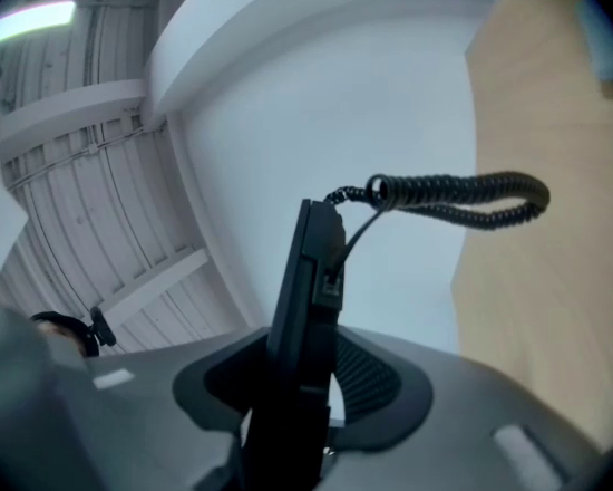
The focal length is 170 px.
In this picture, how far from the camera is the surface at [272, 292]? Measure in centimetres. 143.7 cm.
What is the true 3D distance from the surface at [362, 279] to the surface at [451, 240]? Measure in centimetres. 49.6 cm.
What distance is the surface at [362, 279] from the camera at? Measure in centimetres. 92.5 cm.
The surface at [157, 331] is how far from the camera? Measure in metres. 1.219 m.
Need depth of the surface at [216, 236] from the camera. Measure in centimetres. 141.0 cm.
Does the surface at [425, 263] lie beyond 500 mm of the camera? Yep.
